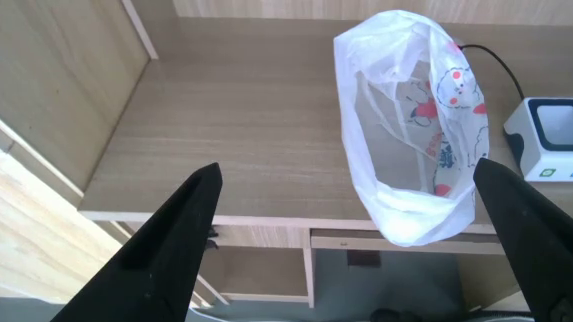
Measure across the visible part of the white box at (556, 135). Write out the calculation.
True size ≈ 12.0 cm
Edge pixels: (556, 98), (556, 181)
Apparent size = 181 − 98 = 83 px
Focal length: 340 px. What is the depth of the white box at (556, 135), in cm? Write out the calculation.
Distance from the camera = focal length × true size / apparent size = 340 × 12.0 / 83 = 49.2 cm
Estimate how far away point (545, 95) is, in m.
0.58
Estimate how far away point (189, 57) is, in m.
0.63
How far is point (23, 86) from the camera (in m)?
0.37
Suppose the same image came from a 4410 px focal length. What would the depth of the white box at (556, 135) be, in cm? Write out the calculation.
Distance from the camera = focal length × true size / apparent size = 4410 × 12.0 / 83 = 637.6 cm
